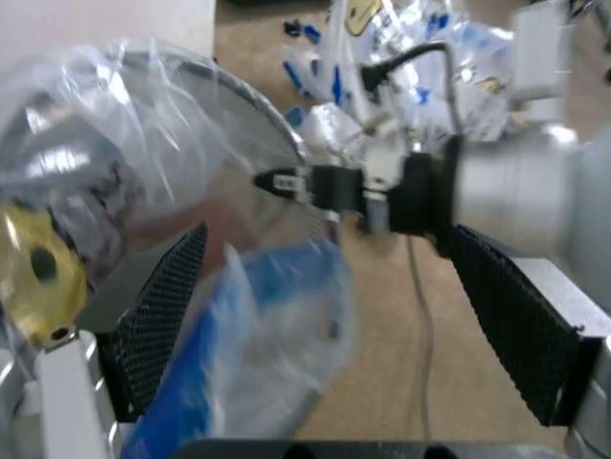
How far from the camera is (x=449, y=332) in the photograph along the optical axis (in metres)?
0.684

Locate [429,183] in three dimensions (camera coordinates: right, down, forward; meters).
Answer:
(0.089, -0.025, 0.227)

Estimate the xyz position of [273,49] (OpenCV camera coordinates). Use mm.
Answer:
(-93, -390, 913)

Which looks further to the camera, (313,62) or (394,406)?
(313,62)

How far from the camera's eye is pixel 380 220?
9.72 inches

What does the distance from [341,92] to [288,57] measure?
165mm

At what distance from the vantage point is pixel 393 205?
0.239 meters

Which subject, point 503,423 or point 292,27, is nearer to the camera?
point 503,423

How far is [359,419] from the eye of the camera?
21.81 inches

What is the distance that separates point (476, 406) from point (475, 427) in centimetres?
3.1

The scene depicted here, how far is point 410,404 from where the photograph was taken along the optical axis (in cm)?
59.3

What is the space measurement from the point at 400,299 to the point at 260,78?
0.554 metres

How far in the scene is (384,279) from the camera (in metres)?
0.684

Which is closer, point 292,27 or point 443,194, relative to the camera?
point 443,194

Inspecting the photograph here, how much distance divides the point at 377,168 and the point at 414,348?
484mm

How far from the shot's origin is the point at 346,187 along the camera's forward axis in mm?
249

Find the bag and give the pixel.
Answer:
(256, 367)

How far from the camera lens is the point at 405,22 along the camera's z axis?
2.272 feet
